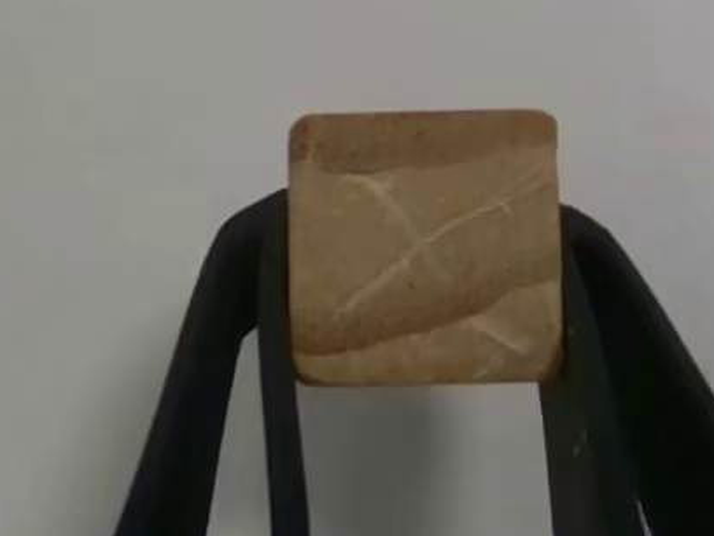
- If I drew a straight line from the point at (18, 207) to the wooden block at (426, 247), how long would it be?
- About 8.1 cm.
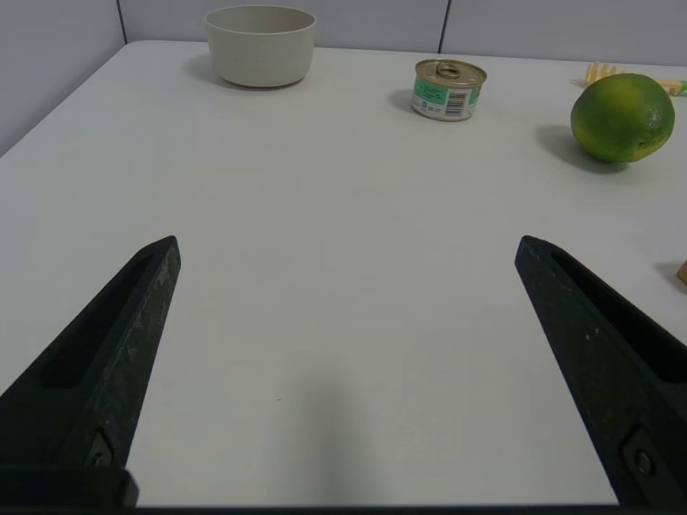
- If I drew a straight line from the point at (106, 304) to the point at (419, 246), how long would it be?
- About 22.4 cm.
